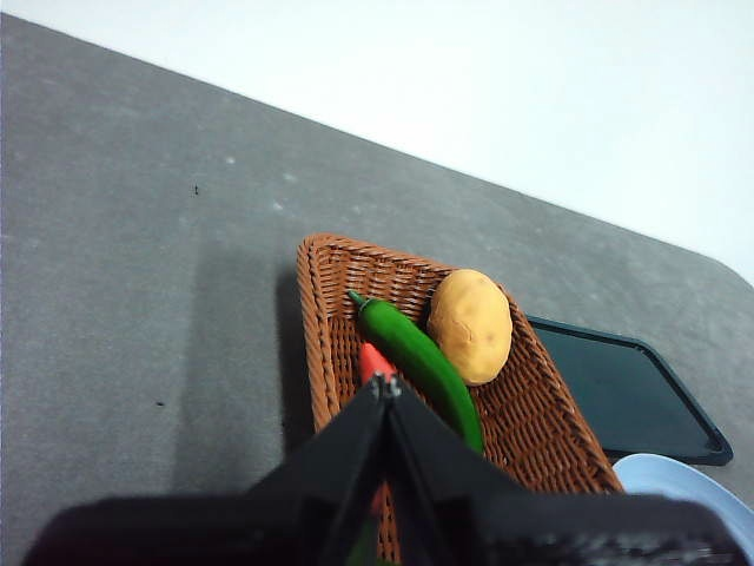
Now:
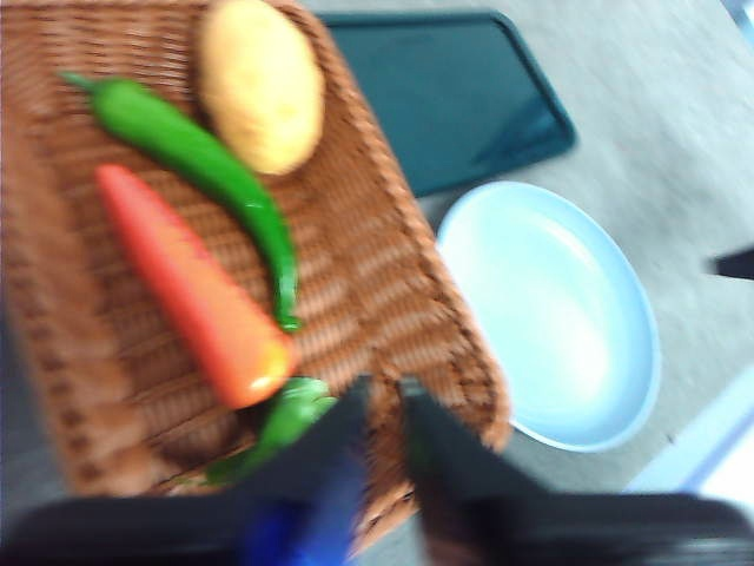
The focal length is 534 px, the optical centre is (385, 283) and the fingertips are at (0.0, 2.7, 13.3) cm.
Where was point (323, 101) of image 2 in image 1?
[512, 340]
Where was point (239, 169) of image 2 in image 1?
[450, 368]
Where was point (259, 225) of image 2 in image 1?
[457, 407]
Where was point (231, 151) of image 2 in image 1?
[446, 359]
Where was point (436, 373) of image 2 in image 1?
out of view
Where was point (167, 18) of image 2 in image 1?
[419, 277]
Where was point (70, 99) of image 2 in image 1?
[348, 311]
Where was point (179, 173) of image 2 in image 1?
[405, 371]
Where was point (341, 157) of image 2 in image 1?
[523, 382]
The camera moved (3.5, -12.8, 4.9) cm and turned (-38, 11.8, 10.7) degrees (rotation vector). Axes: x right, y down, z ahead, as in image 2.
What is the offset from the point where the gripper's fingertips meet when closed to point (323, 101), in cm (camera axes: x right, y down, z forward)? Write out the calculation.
Same point in image 1: (512, 340)
Lens distortion: small
Corrected for the turn = (512, 340) rotated by (38, -11.8, -10.7) degrees = (380, -64)
Parallax in y = -64 - 101 = -165 px
Pixels from centre = -64 - 283 = -347 px
Depth = (focal length * move down - pixels from centre * move ahead) / parallax = (534 * (-12.8) - (-347) * 4.9) / (-165) = (-6835.2 - (-1700.3)) / (-165) = -5134.9 / (-165) = 31.1 cm
Right of the camera = (x - centre x) * depth / focal length = (323 - 385) * 31.1 / 534 = -3.6 cm
Down from the camera = (y - centre y) * depth / focal length = (101 - 283) * 31.1 / 534 = -10.6 cm
Offset = (right, down, depth) - fingertips = (-3.6, -10.6, 31.1) - (0.0, 2.7, 13.3) = (-3.6, -13.3, 17.8) cm
Between the fingers? no
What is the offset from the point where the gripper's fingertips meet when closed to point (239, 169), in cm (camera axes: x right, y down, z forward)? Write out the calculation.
Same point in image 1: (450, 368)
Lens distortion: small
Corrected for the turn = (450, 368) rotated by (38, -11.8, -10.7) degrees = (316, -16)
Parallax in y = -16 - 169 = -185 px
Pixels from centre = -16 - 283 = -299 px
Depth = (focal length * move down - pixels from centre * move ahead) / parallax = (534 * (-12.8) - (-299) * 4.9) / (-185) = (-6835.2 - (-1465.1)) / (-185) = -5370.1 / (-185) = 29.0 cm
Right of the camera = (x - centre x) * depth / focal length = (239 - 385) * 29.0 / 534 = -7.9 cm
Down from the camera = (y - centre y) * depth / focal length = (169 - 283) * 29.0 / 534 = -6.2 cm
Offset = (right, down, depth) - fingertips = (-7.9, -6.2, 29.0) - (0.0, 2.7, 13.3) = (-7.9, -8.9, 15.7) cm
Between the fingers? no
